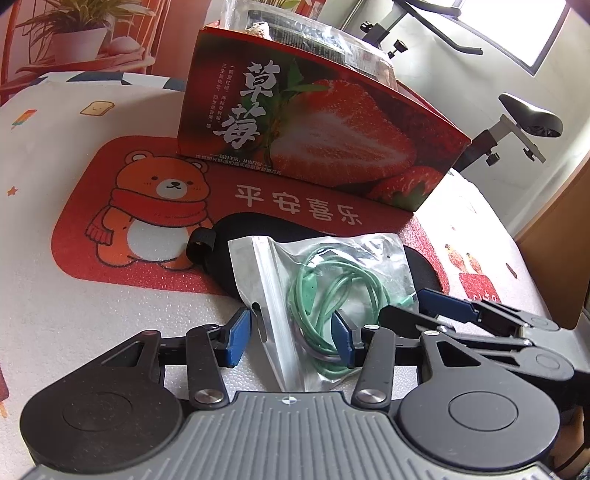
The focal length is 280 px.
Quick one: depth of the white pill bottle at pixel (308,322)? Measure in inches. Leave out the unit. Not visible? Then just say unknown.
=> unknown
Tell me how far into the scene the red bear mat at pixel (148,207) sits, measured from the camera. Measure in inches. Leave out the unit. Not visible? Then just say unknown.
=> 7.8
